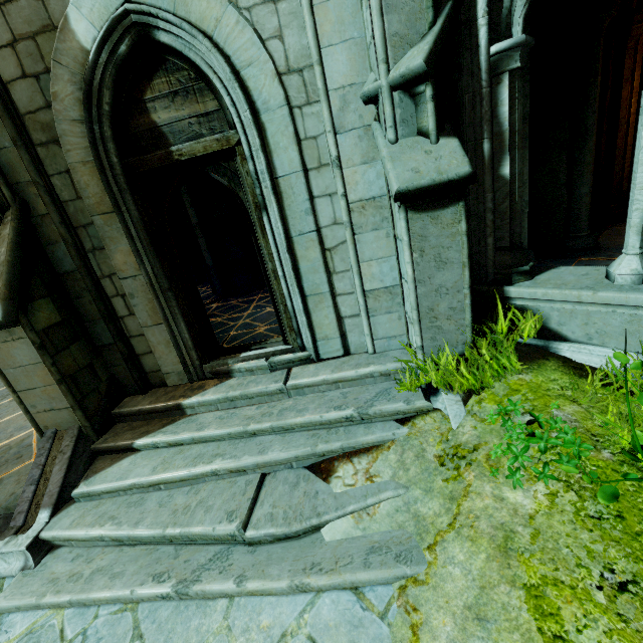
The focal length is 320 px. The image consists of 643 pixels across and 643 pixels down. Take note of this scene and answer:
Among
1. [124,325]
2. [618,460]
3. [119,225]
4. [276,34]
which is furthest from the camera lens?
[124,325]

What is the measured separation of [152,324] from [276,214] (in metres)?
2.21

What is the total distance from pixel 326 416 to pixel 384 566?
55.2 inches

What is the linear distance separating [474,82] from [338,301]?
2.54 metres

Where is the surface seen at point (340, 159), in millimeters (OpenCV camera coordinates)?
(194, -1695, 3359)

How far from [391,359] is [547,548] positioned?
87.5 inches

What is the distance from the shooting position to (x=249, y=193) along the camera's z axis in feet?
11.9

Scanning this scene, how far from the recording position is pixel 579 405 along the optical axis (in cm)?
271

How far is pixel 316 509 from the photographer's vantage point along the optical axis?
2.88 m

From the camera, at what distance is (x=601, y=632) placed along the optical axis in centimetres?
166

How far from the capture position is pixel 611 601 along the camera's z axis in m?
1.75

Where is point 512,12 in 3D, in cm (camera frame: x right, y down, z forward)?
(164, -265, 276)

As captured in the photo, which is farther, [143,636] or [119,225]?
[119,225]

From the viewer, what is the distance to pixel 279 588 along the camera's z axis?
8.13 ft

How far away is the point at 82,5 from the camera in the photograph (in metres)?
3.02

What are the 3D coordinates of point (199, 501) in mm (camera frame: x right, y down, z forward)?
(-1218, 1800, 3209)

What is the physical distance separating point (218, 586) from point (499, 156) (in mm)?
4614

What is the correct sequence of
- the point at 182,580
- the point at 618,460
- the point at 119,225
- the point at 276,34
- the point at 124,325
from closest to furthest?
the point at 618,460 < the point at 182,580 < the point at 276,34 < the point at 119,225 < the point at 124,325

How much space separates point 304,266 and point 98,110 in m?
2.67

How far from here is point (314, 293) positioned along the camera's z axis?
396 centimetres

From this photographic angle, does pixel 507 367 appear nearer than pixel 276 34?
Yes

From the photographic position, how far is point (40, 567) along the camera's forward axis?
3.11 m

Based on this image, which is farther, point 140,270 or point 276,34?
point 140,270
